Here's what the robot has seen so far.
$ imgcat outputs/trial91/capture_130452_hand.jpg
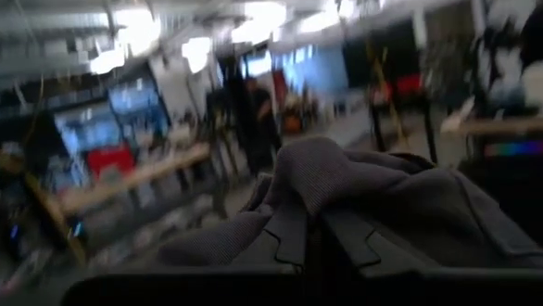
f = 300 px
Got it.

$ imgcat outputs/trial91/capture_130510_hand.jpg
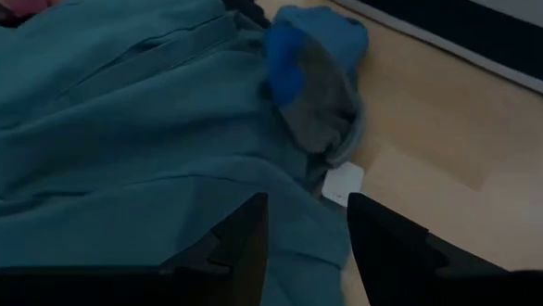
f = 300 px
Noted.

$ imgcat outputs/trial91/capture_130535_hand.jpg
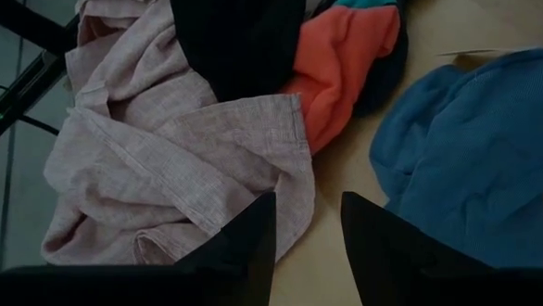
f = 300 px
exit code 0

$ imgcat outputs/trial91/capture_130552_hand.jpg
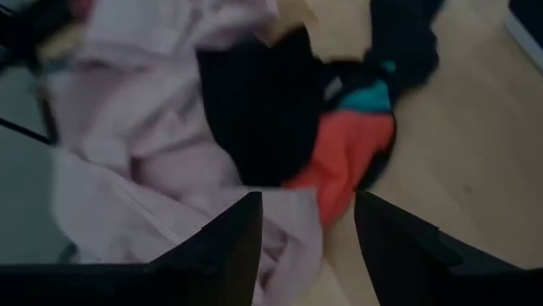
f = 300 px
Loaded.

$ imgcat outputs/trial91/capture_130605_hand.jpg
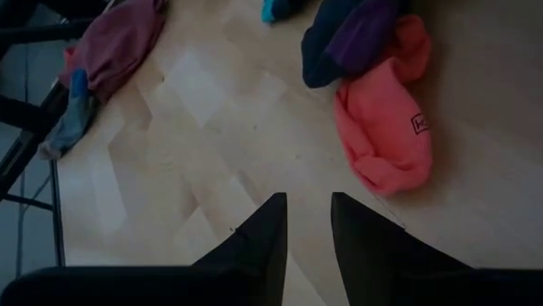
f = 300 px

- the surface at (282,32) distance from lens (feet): 1
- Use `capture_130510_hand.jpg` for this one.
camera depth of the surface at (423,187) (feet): 1
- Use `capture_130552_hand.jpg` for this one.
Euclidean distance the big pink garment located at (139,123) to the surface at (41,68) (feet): 1
